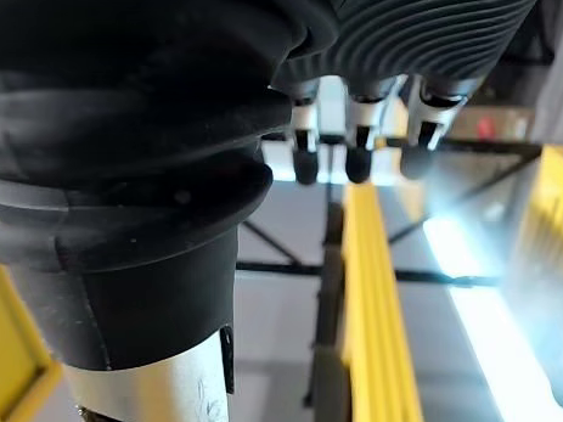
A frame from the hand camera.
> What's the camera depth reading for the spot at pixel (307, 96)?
Roughly 137 millimeters.
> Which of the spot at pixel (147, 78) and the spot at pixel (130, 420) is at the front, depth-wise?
The spot at pixel (147, 78).
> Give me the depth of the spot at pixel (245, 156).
Roughly 68 millimeters.
